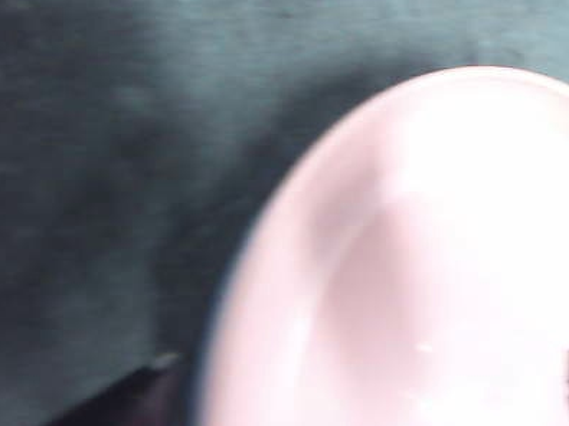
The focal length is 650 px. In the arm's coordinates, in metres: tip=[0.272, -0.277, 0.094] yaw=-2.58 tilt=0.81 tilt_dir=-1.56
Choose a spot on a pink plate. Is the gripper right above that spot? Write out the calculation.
Pink plate: pixel (480, 228)
Where the gripper would land: (271, 387)
Gap right in the image ~ 0.071 m
Gap up in the image ~ 0.052 m
Image right, in the arm's axes = (cos(yaw), sin(yaw)) = (cos(-2.58), sin(-2.58)) = (-0.846, -0.533)
Image up, in the arm's axes = (-sin(yaw), cos(yaw)) = (0.533, -0.846)
Move = gap right * image right + gap up * image up = 0.071 * (-0.846, -0.533) + 0.052 * (0.533, -0.846) = (-0.032, -0.082) m
New position = tip + move = (0.272, -0.277) + (-0.032, -0.082) = (0.240, -0.359) m
Length of the move = sqrt((-0.032)**2 + (-0.082)**2) = 0.088 m
Lined up (within 0.02 m)? 0.088 >= 0.02, so no
